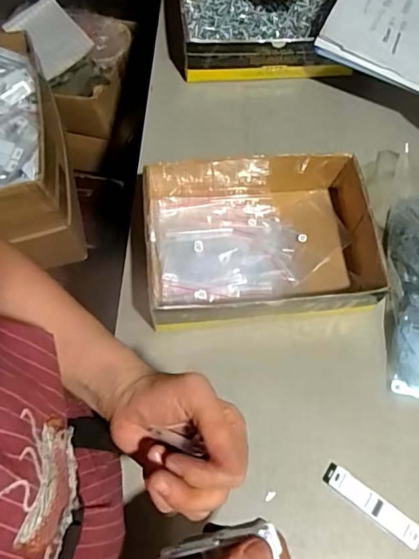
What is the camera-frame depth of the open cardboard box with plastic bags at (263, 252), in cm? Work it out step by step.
Edge pixels: (144, 243), (380, 243)
Real size across the line of sight ~ 27.1 cm
Size in pixels = 380 - 144 = 236 px
Focal length ~ 500 px
Depth = focal length * real size / size in pixels = 500 * 27.1 / 236 = 57.4 cm
